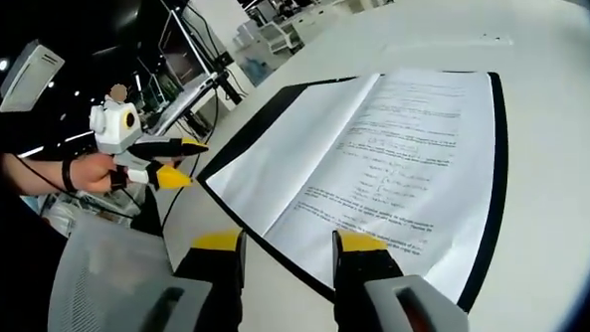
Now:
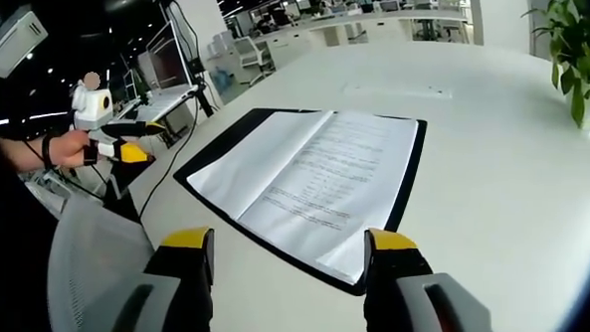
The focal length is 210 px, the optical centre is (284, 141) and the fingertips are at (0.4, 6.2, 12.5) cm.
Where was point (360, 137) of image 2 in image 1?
[424, 101]
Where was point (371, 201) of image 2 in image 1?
[461, 198]
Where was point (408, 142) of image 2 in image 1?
[487, 101]
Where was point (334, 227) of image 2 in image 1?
[409, 249]
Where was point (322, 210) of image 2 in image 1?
[388, 219]
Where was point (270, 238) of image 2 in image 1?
[308, 264]
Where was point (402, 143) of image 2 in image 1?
[480, 103]
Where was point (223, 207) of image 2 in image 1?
[247, 217]
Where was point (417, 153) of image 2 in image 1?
[501, 116]
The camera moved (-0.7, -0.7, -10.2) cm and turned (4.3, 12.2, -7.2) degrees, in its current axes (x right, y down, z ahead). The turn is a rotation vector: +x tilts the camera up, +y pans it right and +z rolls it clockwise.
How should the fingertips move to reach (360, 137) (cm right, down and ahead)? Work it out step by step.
Same point in image 1: (424, 101)
Lens distortion: too large to triangulate
Depth by eye ≈ 34.5 cm
Right of the camera ≈ 13.0 cm
Down from the camera ≈ -0.7 cm
From the fingertips = (right, down, depth) - fingertips = (13.0, -0.7, 34.5) - (0.4, 6.2, 12.5) = (12.6, -6.9, 22.0) cm
Between the fingers? no
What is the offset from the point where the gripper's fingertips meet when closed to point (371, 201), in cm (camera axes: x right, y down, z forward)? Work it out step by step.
Same point in image 1: (461, 198)
Lens distortion: too large to triangulate
Depth by eye ≈ 23.6 cm
Right of the camera ≈ 10.7 cm
Down from the camera ≈ 7.4 cm
From the fingertips = (right, down, depth) - fingertips = (10.7, 7.4, 23.6) - (0.4, 6.2, 12.5) = (10.3, 1.2, 11.1) cm
Between the fingers? no
